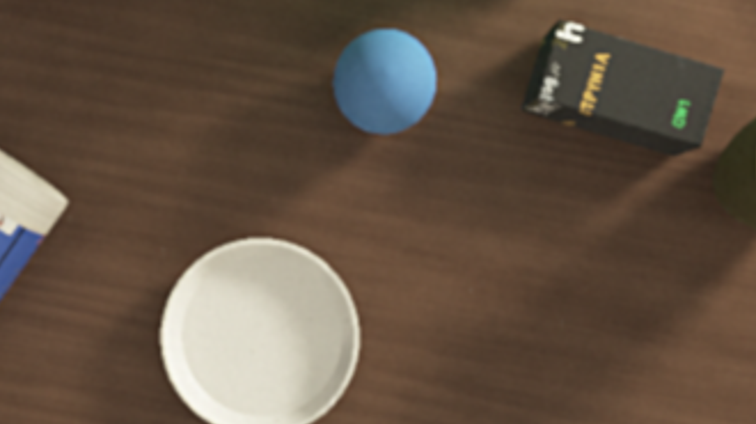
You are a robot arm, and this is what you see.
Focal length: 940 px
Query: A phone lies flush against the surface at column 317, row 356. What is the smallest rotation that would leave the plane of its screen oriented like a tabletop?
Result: 0 degrees.
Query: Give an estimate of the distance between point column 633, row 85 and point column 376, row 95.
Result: 4 in.
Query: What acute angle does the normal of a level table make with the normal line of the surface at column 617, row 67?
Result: 0 degrees.
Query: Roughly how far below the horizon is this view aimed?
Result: 85 degrees.
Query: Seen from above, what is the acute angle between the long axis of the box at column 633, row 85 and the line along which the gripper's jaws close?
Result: 16 degrees.
